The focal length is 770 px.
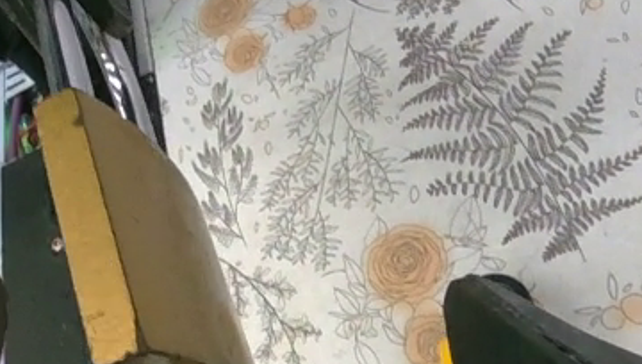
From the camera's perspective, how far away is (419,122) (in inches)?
15.80

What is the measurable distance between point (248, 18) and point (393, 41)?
0.329 ft

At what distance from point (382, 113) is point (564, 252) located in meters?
0.119

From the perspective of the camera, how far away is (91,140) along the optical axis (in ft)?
0.408

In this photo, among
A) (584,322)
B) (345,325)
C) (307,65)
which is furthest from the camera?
(307,65)

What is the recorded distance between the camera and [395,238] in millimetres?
377

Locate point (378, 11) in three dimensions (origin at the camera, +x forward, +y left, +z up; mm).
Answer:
(444, -31, 96)

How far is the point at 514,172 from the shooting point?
0.371m

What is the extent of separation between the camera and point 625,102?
0.367 meters

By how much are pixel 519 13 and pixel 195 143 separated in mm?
190

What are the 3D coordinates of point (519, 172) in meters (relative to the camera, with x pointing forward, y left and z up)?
(0.370, -0.090, 0.004)

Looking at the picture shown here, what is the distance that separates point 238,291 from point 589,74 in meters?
0.200

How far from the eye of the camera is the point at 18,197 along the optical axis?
1.572 ft

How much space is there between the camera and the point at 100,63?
0.153 meters

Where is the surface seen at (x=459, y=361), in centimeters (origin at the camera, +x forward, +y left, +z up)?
(14.4, -2.5, -3.3)

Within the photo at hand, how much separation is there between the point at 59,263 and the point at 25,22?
0.313 m

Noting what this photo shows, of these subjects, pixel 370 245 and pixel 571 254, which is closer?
pixel 571 254

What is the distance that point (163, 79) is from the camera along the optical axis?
1.586 feet

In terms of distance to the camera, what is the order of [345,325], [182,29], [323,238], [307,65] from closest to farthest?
1. [345,325]
2. [323,238]
3. [307,65]
4. [182,29]

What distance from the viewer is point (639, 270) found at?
1.087 ft

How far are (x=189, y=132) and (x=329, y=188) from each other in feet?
0.334

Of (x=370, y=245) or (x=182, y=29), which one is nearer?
(x=370, y=245)
